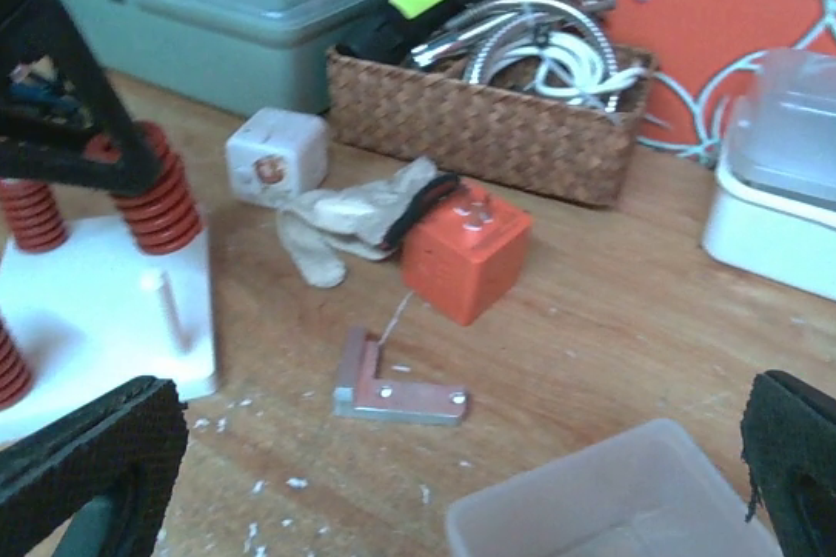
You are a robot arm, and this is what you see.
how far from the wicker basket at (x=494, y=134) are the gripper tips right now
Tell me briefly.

Looks like 39.0 cm.

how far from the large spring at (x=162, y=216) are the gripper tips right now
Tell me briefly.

Looks like 19.4 cm.

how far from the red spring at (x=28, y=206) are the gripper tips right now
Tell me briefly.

Looks like 37.4 cm.

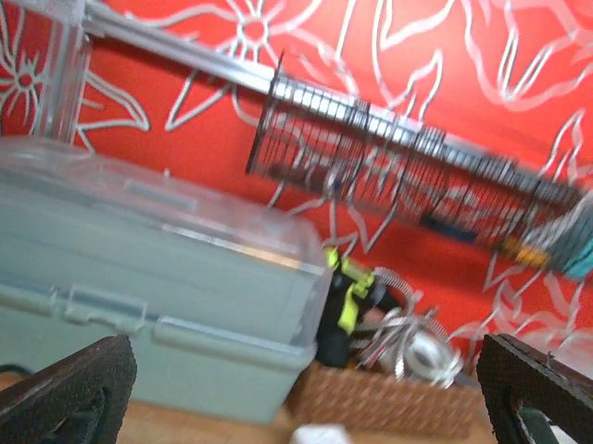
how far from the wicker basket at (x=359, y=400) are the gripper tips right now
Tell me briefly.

Looks like 38.9 cm.

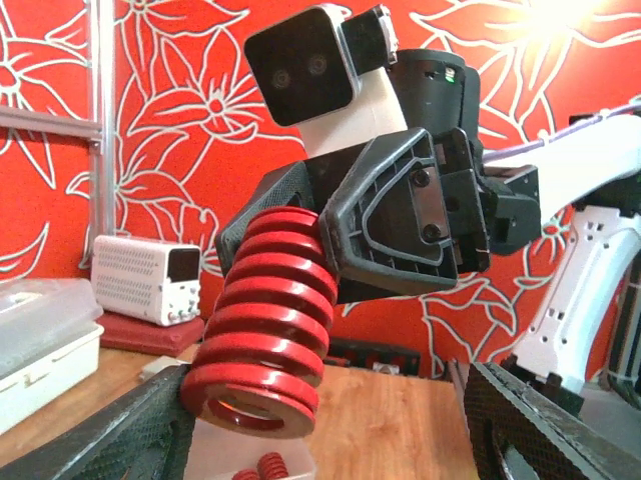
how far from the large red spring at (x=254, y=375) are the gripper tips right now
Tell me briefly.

Looks like 2.7 cm.

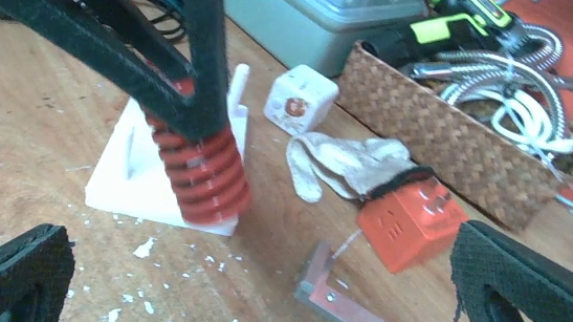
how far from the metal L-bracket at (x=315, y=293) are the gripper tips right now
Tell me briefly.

Looks like 23.9 cm.

